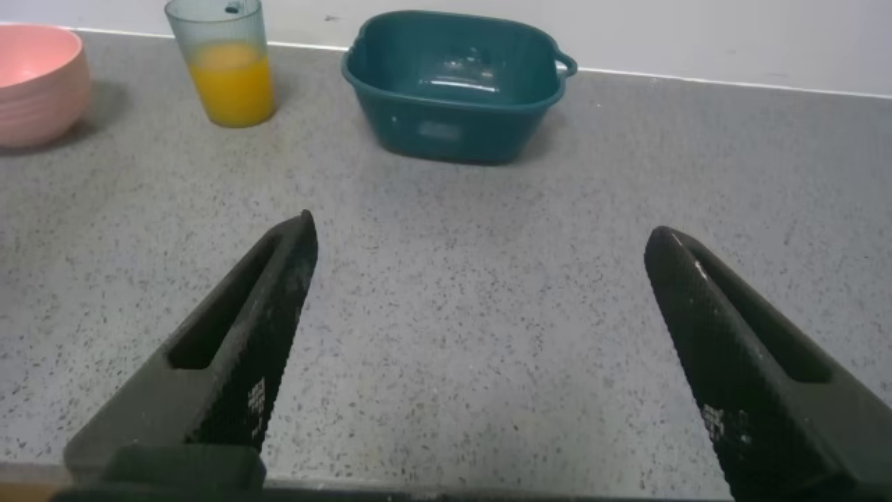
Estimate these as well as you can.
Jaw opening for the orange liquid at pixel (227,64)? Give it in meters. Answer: 0.069m
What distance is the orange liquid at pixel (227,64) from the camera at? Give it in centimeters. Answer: 42.7cm
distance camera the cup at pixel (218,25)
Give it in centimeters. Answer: 40.5cm
